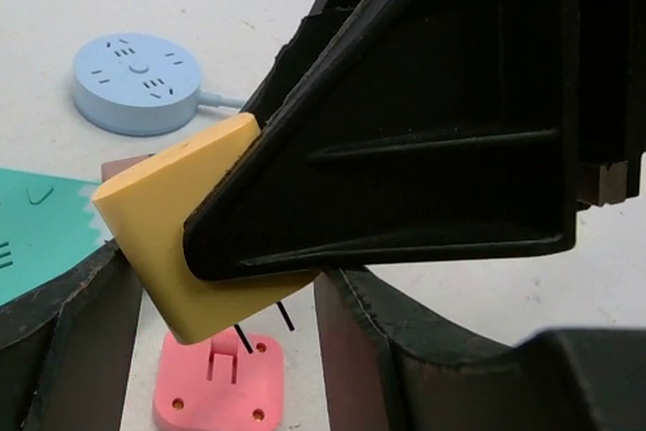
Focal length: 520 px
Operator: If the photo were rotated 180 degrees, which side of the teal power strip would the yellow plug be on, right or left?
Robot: Left.
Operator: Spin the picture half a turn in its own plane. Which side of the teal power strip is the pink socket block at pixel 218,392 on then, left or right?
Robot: Left.
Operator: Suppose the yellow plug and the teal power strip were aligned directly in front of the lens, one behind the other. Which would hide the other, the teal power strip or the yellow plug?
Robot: The yellow plug.
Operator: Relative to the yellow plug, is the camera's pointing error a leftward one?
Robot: No.
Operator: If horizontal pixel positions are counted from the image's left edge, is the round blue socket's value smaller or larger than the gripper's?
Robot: Smaller.
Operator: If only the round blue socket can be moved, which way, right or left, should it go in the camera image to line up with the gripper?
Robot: Right.
